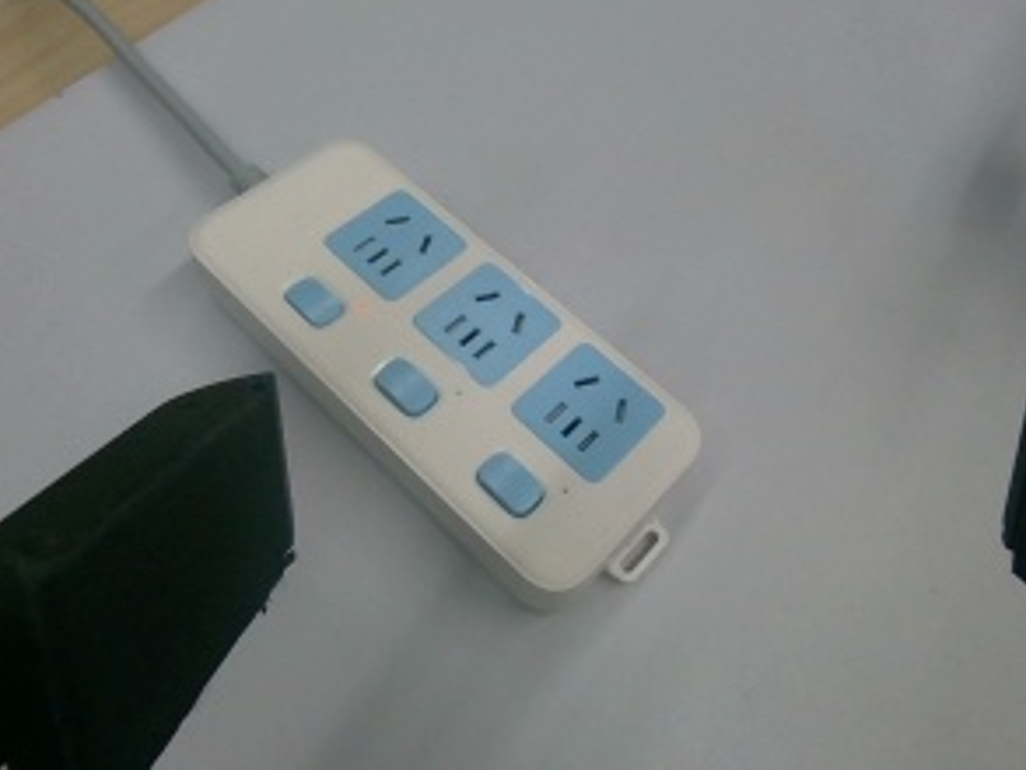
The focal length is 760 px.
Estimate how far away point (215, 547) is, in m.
0.073
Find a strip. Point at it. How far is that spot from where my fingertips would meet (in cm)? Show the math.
Where the fingertips would meet: pixel (646, 393), depth ≈ 11.2 cm
Strip: pixel (449, 365), depth ≈ 22.5 cm
Forward = object depth - fingertip depth = 22.5 - 11.2 = 11.3 cm
Right of the fingertips ≈ -4.7 cm
Down from the fingertips ≈ -0.2 cm
Total distance = sqrt(forward^2 + right^2 + down^2) = sqrt(11.3^2 + (-4.7)^2 + (-0.2)^2) = 12.2 cm
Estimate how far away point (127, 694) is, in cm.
6.2
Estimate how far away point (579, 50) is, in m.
0.350
